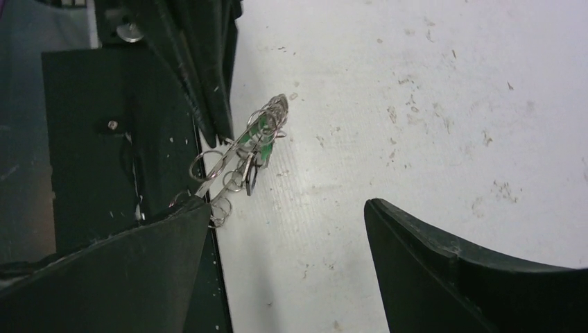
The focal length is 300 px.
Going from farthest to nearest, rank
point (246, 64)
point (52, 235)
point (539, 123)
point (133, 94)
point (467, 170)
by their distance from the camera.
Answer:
point (539, 123) > point (467, 170) > point (246, 64) > point (133, 94) > point (52, 235)

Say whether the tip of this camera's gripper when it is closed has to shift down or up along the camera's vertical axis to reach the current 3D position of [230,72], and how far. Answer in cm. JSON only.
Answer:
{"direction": "up", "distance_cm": 7.4}

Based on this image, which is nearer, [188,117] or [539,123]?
[188,117]

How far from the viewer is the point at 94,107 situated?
0.297 metres

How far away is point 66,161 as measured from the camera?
0.922 ft

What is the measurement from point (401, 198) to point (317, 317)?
156 mm

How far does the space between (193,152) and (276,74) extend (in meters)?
0.130

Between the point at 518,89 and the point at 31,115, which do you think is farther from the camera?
the point at 518,89

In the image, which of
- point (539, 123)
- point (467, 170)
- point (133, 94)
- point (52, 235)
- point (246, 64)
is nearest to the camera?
point (52, 235)

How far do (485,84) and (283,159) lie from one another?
11.82 inches

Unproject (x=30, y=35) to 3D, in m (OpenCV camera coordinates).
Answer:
(-0.265, -0.132, 0.302)

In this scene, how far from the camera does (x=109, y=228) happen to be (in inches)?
10.81

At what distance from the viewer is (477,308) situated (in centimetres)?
6.1

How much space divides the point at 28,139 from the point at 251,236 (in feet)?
0.752

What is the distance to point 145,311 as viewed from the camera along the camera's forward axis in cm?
8.5

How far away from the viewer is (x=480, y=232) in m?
0.351

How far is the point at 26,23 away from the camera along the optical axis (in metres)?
0.304

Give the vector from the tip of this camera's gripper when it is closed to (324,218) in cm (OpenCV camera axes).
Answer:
(3.7, 3.8, 16.8)

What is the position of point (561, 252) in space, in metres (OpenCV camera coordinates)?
(0.332, 0.106, 0.367)

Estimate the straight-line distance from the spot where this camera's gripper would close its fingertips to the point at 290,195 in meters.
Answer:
0.168

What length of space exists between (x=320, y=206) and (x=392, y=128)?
0.434 feet

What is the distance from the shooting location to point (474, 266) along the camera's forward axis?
0.206 feet

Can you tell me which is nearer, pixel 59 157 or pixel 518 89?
pixel 59 157

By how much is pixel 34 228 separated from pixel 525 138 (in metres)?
0.564

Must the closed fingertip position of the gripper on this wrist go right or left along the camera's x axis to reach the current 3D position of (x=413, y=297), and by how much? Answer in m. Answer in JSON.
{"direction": "right", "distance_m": 0.040}

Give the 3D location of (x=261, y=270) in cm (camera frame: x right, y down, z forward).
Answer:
(-3.0, 10.2, 29.3)

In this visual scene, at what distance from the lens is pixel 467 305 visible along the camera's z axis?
0.208ft
